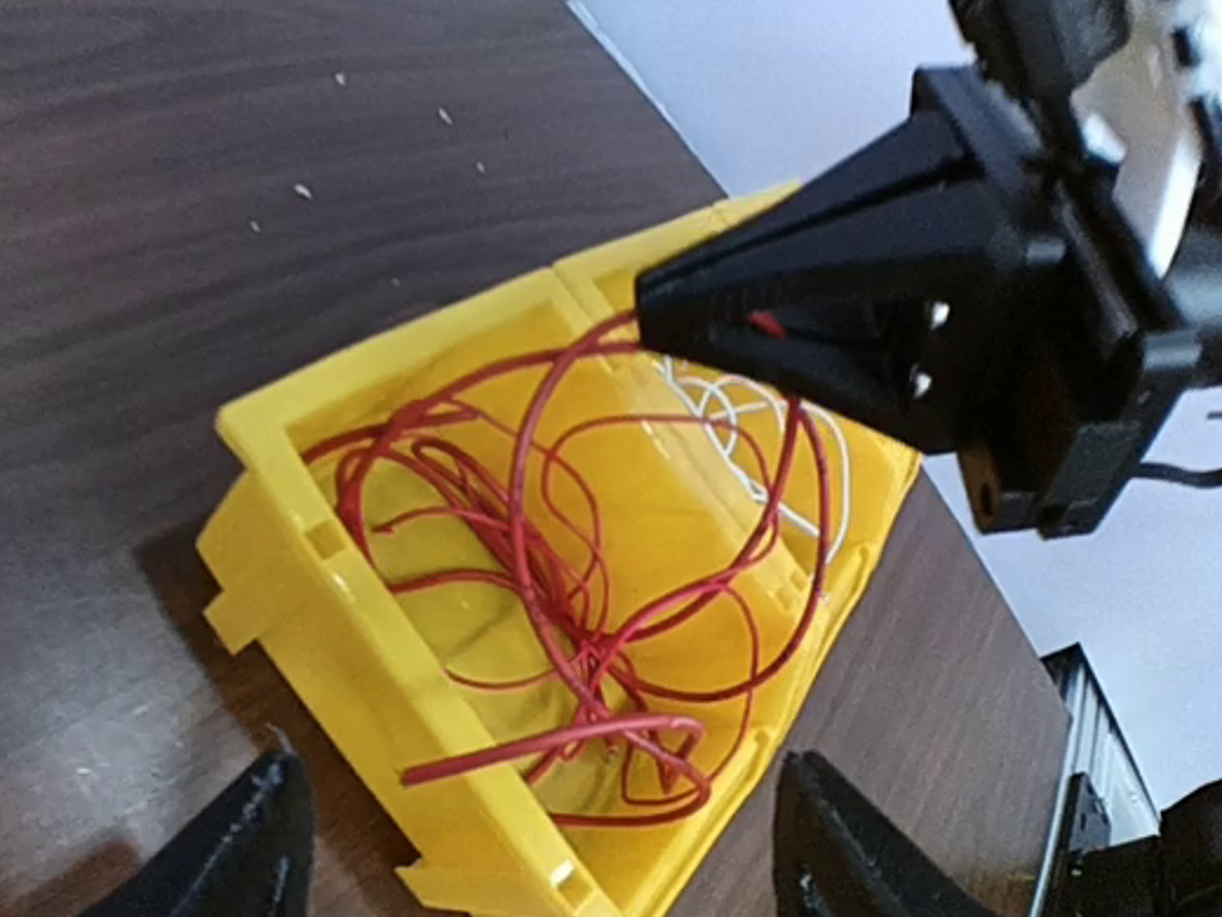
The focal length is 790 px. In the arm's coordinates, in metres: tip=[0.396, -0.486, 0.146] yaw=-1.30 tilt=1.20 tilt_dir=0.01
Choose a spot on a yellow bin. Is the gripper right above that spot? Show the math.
Yellow bin: at (330, 650)
Spot straight below the gripper: (273, 850)
Offset right in the image ≈ -0.004 m
Offset up in the image ≈ 0.046 m
Image right, in the arm's axes = (cos(yaw), sin(yaw)) = (cos(-1.30), sin(-1.30)) = (0.267, -0.964)
Image up, in the arm's axes = (-sin(yaw), cos(yaw)) = (0.964, 0.267)
Move = offset right * image right + offset up * image up = -0.004 * (0.267, -0.964) + 0.046 * (0.964, 0.267) = (0.043, 0.016) m
New position = tip + move = (0.396, -0.486) + (0.043, 0.016) = (0.439, -0.470) m
Length of the move = sqrt(0.043^2 + 0.016^2) = 0.046 m
Lined up (within 0.02 m)? 0.046 >= 0.02, so no
